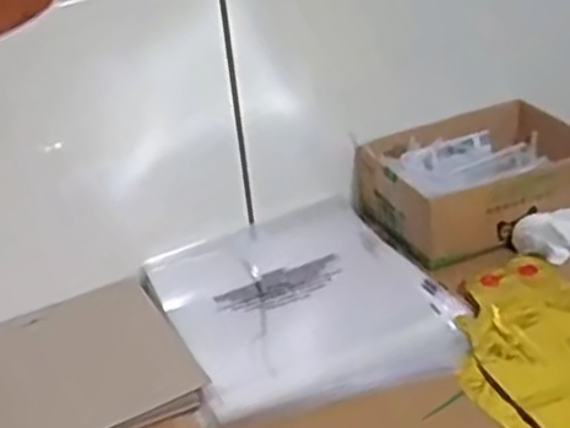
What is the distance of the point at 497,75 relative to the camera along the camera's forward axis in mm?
1354

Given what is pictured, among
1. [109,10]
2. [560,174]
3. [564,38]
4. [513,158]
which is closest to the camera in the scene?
[109,10]

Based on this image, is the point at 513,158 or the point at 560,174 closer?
the point at 560,174

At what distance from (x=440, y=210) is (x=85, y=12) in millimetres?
338

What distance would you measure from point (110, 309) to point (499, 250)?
0.343m

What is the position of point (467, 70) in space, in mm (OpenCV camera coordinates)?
(298, -235, 1388)

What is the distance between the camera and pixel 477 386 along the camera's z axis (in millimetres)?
612

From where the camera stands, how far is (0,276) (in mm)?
701

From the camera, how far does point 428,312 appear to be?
67.4 centimetres

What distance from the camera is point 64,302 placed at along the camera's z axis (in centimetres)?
72.7

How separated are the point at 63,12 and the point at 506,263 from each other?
16.47 inches

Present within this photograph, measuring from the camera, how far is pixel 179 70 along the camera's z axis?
2.306 ft

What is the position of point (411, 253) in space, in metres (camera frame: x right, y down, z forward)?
(0.113, 0.035, 0.759)

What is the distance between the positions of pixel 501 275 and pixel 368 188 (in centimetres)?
15.2

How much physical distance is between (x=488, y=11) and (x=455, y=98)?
14.4 centimetres

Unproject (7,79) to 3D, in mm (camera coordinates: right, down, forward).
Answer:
(-224, -109, 661)

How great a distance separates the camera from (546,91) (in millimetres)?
1349

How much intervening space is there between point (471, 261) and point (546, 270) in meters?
0.065

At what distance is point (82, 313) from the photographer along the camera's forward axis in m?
0.718

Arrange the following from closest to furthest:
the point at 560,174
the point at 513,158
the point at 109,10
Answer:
the point at 109,10 < the point at 560,174 < the point at 513,158

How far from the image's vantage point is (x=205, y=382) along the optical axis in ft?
2.042

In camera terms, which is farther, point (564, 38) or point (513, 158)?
point (564, 38)

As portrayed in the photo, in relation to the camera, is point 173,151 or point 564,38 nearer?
point 173,151
